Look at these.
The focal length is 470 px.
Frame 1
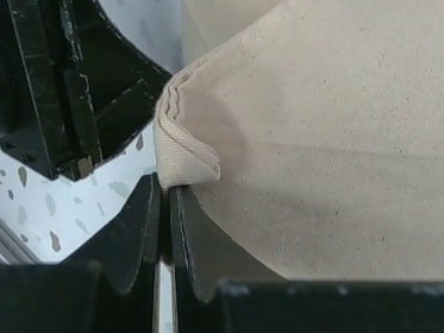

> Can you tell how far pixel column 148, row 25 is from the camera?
0.276 m
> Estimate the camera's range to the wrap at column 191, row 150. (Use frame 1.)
0.139 m
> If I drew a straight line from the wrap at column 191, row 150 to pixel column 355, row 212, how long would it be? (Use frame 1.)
0.091 m
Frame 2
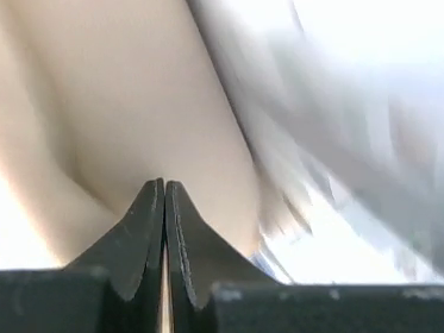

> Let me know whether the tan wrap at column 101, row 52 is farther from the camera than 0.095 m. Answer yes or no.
Yes
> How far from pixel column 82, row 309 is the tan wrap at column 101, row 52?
0.106 m
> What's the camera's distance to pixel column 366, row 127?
0.098 m
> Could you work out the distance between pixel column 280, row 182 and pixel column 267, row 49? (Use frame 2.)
0.089 m
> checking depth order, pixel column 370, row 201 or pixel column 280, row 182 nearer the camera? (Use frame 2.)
Pixel column 370, row 201
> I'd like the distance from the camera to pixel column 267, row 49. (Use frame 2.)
0.116 m
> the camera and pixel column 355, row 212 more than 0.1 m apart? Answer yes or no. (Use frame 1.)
Yes
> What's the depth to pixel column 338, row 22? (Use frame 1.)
0.189 m
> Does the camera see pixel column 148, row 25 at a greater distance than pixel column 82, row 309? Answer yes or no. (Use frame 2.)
Yes
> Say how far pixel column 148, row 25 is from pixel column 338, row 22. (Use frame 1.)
0.129 m
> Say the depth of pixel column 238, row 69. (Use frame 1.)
0.196 m
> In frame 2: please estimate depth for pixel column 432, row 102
0.074 m
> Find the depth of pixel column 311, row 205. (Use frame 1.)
0.202 m
